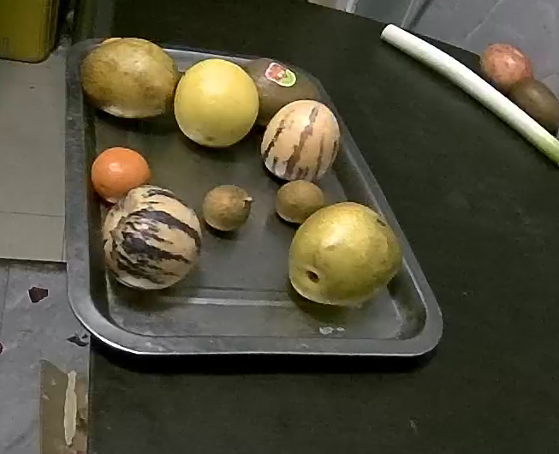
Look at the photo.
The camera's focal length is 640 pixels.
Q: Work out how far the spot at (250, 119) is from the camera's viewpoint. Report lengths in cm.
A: 41.9 cm.
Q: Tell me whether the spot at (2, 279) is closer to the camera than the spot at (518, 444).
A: Nope.
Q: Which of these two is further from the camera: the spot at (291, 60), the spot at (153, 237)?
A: The more distant is the spot at (291, 60).
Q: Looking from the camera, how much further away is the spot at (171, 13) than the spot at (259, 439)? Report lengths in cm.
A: Estimated 31.3 cm.
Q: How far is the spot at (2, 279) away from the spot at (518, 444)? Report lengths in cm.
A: It comes to 111.6 cm.
